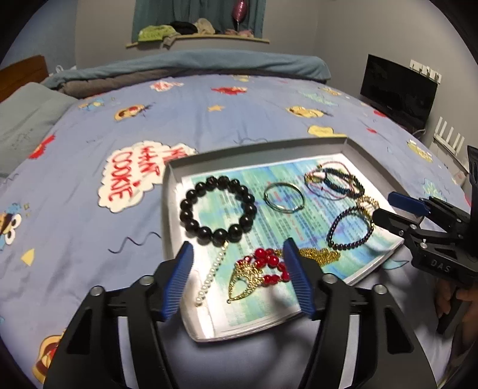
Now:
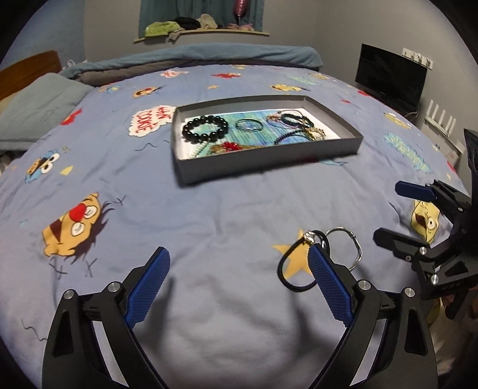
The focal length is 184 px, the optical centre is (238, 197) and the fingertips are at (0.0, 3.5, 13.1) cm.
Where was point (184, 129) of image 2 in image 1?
[183, 209]
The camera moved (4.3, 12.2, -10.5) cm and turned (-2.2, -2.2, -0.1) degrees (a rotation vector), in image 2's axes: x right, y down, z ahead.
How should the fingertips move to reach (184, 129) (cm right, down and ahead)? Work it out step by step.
Same point in image 1: (183, 209)
Lens distortion: too large to triangulate
Depth by eye ≈ 28.7 cm
Right of the camera ≈ -9.2 cm
Down from the camera ≈ -11.6 cm
From the fingertips = (right, down, depth) - fingertips = (-9.2, -11.6, 28.7) - (0.0, 3.5, 13.1) = (-9.2, -15.1, 15.6) cm
Between the fingers? no
